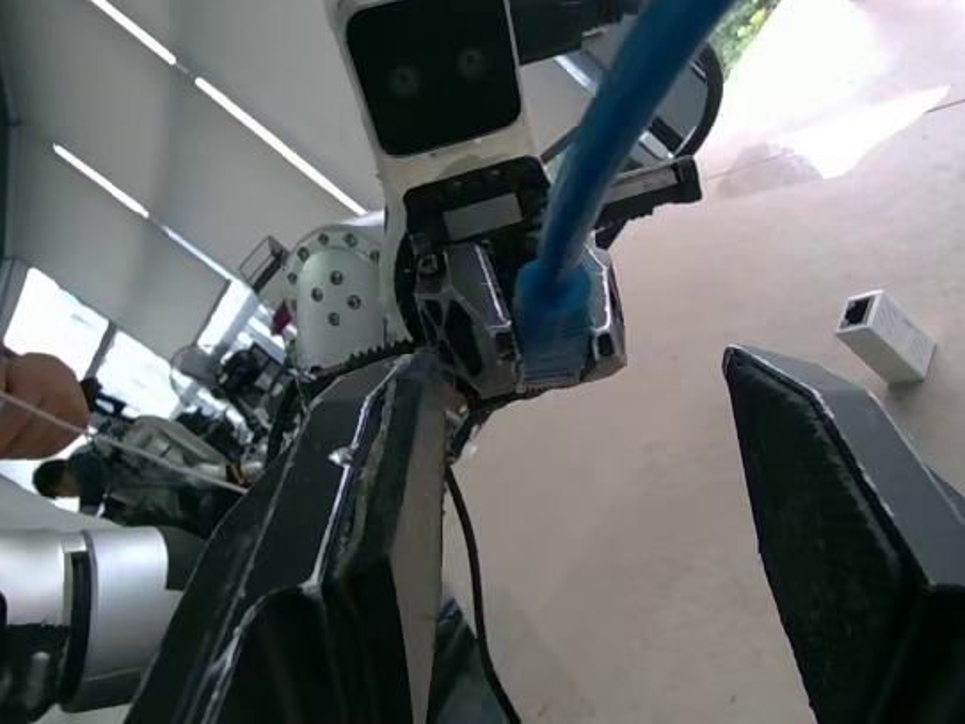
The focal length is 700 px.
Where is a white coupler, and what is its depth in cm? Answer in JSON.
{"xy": [885, 338], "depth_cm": 27.1}
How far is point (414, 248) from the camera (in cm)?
18.4
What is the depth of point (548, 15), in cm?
19.2
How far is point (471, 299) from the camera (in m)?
0.159
